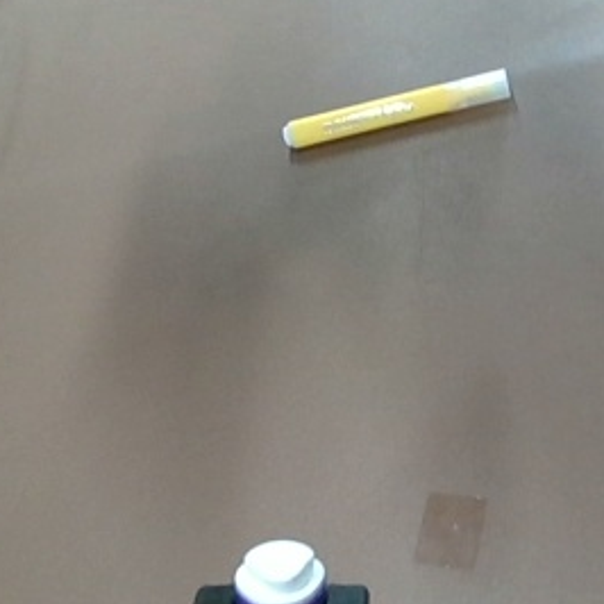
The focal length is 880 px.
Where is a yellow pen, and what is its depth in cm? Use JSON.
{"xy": [484, 89], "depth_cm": 49.3}
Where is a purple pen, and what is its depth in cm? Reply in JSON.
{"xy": [278, 577], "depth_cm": 14.8}
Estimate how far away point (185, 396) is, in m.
0.422
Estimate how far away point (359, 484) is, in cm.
36.0
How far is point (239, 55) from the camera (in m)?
0.613
